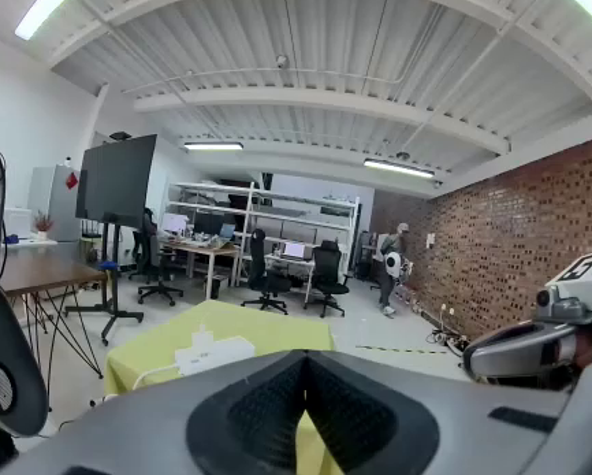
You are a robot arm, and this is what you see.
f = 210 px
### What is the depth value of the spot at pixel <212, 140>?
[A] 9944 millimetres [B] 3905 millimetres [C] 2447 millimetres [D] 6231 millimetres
B

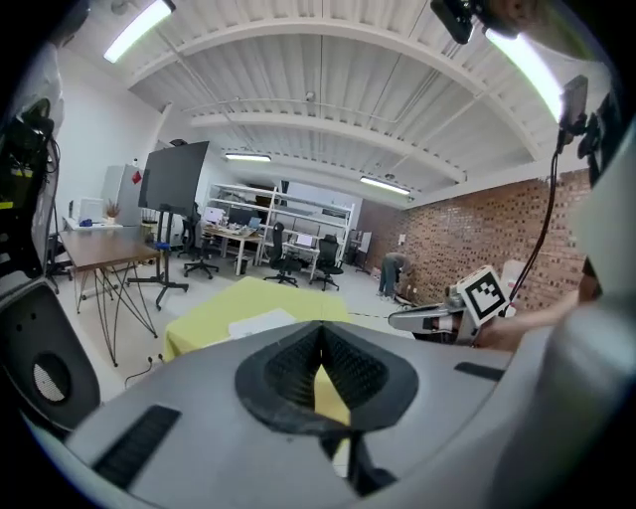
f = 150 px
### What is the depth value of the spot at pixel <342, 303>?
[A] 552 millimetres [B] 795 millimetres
B

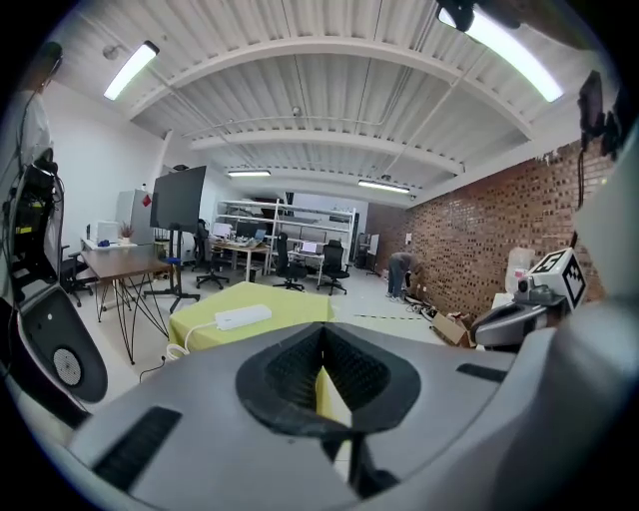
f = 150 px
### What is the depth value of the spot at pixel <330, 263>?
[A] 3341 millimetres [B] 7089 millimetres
A

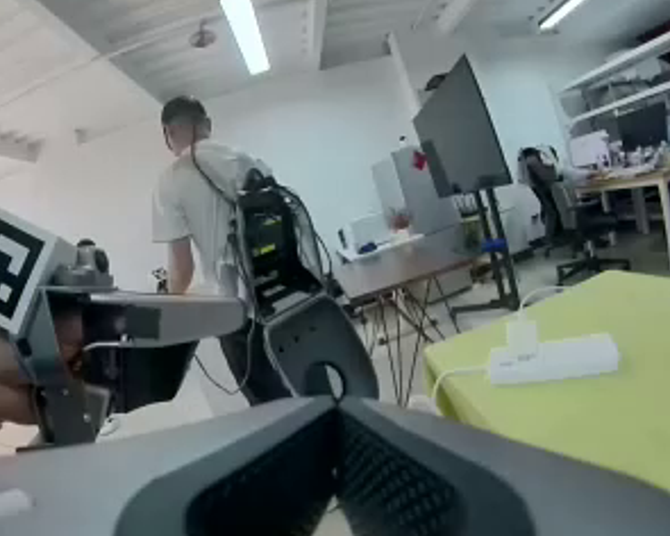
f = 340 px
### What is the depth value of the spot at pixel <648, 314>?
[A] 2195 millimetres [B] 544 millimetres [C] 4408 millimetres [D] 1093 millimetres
B

